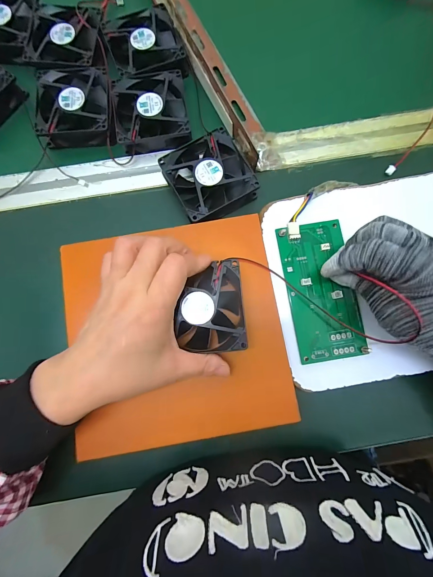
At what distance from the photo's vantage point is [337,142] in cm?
31.0

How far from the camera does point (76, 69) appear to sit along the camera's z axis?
306mm

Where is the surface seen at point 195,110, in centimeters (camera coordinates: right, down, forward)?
(-2.5, -21.2, 32.2)

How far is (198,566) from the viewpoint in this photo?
0.521ft

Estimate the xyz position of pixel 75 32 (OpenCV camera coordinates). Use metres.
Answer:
(-0.162, -0.295, 0.310)

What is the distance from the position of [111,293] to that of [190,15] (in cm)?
36.7

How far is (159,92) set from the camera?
0.980ft

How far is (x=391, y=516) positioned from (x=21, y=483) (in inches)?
10.68

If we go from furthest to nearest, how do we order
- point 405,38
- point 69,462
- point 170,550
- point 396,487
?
point 405,38
point 69,462
point 396,487
point 170,550

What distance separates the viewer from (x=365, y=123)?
0.309 metres

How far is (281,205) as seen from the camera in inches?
10.99

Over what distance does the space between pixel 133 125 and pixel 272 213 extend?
6.96 inches

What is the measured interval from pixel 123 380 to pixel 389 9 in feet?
1.880

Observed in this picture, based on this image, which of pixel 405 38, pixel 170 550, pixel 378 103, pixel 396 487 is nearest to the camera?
pixel 170 550

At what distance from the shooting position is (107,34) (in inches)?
12.18

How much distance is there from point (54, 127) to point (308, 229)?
0.292 meters

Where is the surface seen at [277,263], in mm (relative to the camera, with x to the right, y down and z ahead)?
(62, -25, 270)

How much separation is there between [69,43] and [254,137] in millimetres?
238

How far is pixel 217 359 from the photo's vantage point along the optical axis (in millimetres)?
229

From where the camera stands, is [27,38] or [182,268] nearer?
[182,268]

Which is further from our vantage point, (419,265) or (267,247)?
(267,247)

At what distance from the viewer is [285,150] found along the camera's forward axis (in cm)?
30.7
